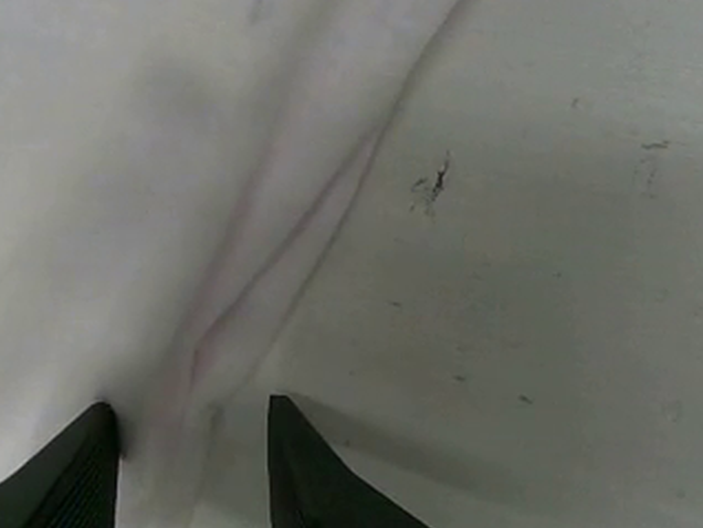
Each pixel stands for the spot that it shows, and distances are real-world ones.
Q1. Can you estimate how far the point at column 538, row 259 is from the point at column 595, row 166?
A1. Just about 0.015 m.

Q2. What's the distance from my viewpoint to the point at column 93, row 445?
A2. I'd say 0.117 m.

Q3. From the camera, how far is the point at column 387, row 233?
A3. It's about 0.139 m away.

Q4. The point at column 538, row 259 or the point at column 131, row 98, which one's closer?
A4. Closer: the point at column 538, row 259

